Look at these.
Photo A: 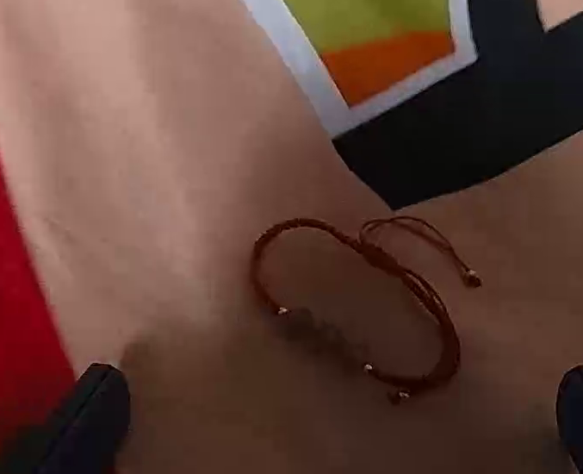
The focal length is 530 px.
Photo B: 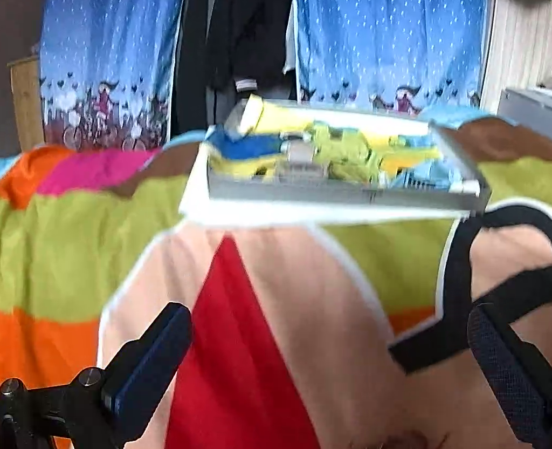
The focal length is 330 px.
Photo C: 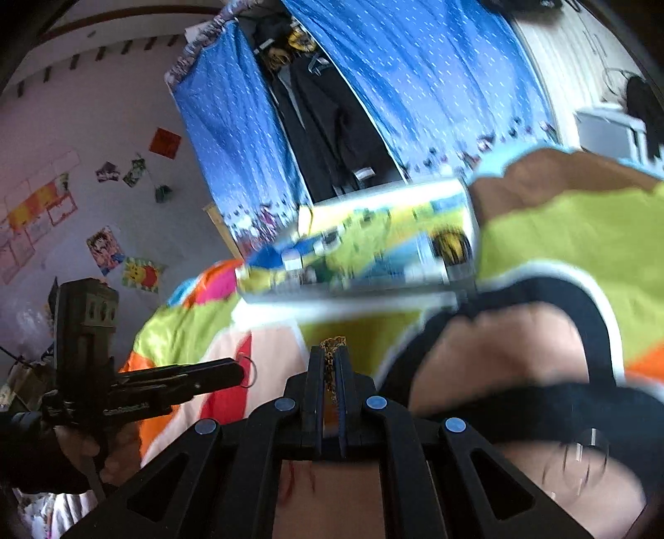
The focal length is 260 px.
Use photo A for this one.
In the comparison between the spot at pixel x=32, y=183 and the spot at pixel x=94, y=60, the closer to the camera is the spot at pixel x=32, y=183.
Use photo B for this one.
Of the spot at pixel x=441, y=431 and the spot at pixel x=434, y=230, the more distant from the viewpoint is the spot at pixel x=434, y=230.
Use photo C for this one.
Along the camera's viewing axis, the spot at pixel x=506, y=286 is 0.219 metres out.
